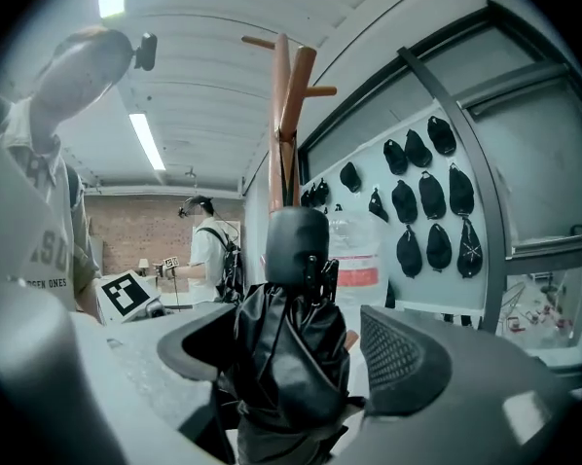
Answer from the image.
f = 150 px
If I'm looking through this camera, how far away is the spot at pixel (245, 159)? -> ~244.6 centimeters
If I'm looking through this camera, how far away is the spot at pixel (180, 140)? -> ~169.1 centimeters
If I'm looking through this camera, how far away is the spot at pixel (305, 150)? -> ~182.8 centimeters
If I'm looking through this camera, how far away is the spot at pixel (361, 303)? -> ~42.2 centimeters
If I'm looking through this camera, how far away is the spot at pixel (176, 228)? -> ~269.9 centimeters
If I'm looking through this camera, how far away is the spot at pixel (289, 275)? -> ~10.6 centimeters
